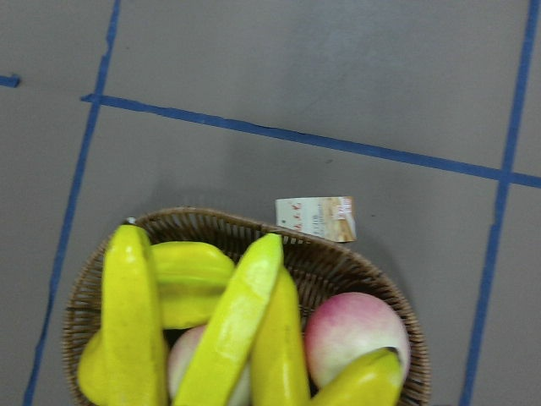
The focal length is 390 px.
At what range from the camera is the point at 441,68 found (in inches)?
14.64

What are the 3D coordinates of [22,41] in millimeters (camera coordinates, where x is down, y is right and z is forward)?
(-170, -263, 411)

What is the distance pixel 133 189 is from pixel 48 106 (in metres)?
0.127

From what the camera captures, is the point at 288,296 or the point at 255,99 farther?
the point at 255,99

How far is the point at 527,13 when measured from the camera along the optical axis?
36.8 cm

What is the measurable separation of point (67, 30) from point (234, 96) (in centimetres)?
19.3

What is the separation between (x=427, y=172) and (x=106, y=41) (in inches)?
13.68

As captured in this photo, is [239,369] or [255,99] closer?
[239,369]

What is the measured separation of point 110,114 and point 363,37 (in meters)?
0.263

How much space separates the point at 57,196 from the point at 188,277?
0.187 m

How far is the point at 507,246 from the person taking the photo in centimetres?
35.8

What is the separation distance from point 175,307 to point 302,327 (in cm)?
11.3

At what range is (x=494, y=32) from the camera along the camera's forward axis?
369mm

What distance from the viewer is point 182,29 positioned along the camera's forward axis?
1.301ft

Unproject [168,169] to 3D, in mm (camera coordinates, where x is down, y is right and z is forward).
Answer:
(-32, -102, 389)

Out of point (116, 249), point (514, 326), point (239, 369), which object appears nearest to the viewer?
point (239, 369)

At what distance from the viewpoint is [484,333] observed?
355 mm

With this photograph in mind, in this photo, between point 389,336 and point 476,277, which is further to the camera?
point 476,277

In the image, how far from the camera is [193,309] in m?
0.318

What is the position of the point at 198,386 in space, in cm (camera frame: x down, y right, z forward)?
(12.5, -5.0, 26.5)

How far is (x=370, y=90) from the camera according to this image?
0.376 meters

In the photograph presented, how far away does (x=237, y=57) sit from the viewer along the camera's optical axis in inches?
15.34

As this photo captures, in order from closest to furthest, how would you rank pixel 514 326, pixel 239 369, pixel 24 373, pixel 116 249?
pixel 239 369 < pixel 116 249 < pixel 514 326 < pixel 24 373
